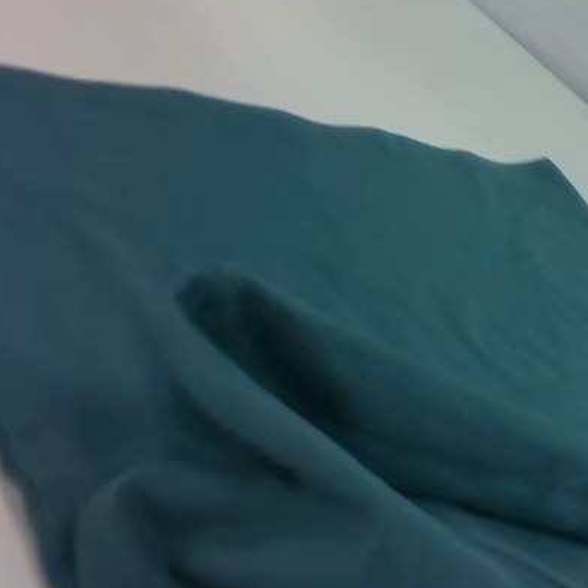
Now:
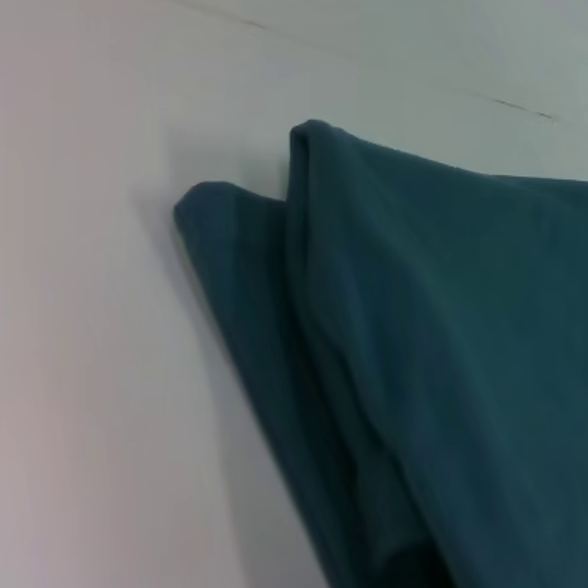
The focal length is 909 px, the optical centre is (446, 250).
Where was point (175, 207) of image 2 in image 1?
out of view
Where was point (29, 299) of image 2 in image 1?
out of view
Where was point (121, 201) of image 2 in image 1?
out of view
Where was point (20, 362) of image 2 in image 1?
out of view
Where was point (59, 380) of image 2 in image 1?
out of view
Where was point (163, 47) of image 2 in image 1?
out of view
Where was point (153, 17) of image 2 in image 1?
out of view
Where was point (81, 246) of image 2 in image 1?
out of view
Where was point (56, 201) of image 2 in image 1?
out of view
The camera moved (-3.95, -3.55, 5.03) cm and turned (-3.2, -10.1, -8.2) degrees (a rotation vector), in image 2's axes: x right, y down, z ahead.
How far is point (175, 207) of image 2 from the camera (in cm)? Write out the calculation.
Match in image 1: out of view, so can't triangulate
Estimated depth ≈ 28.0 cm
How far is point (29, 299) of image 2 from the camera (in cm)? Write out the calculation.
Match in image 1: out of view, so can't triangulate
Estimated depth ≈ 23.3 cm
